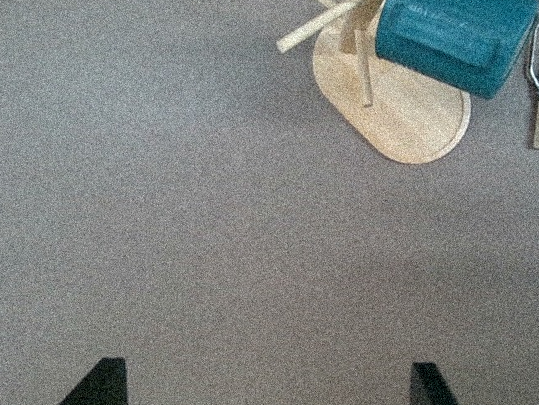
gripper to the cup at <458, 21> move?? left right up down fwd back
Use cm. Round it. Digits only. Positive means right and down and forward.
(12, -17, 18)

